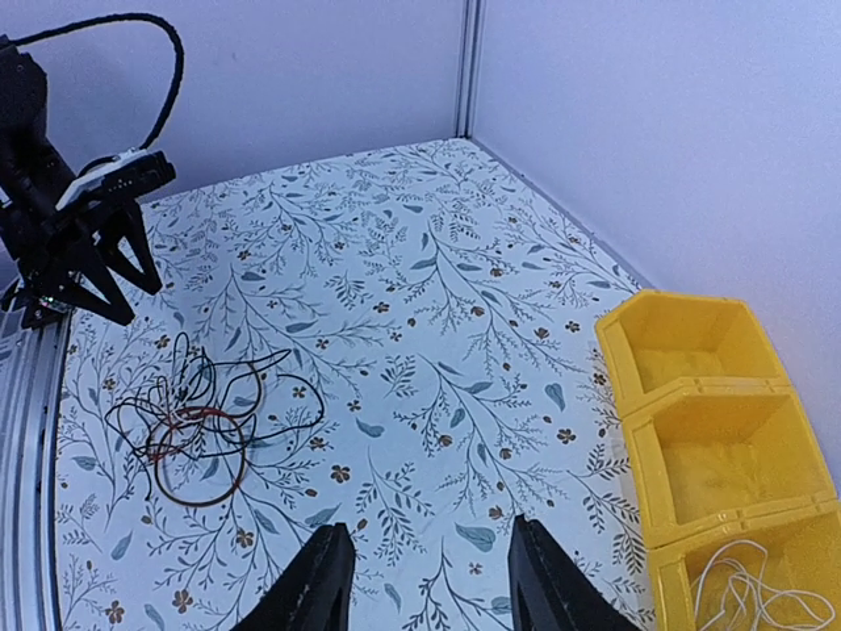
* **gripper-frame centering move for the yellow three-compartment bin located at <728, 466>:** right: 296 mm; down: 195 mm
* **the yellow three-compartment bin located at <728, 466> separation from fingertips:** 401 mm
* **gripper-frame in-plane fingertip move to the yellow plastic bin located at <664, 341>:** right: 265 mm; down: 130 mm
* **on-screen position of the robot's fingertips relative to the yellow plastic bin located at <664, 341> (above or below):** below
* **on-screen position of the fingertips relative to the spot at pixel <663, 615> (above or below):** above
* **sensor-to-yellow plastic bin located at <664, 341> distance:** 443 mm
